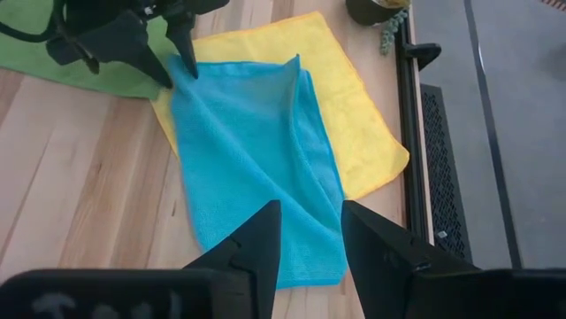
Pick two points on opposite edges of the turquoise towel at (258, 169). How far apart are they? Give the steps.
True span ≈ 19.1 cm
Edges: (184, 182), (333, 157)
Apparent span = √((333 - 184)² + (182 - 157)²) = 151 px
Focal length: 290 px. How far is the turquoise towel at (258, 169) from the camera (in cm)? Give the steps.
Distance = focal length · true span / apparent span = 290 · 19.1 / 151 = 36.7 cm
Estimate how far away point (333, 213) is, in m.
0.35
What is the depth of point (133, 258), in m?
0.29
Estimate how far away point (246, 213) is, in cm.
33.7
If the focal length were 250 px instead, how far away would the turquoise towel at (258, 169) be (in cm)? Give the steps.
Distance = focal length · true span / apparent span = 250 · 19.1 / 151 = 31.6 cm
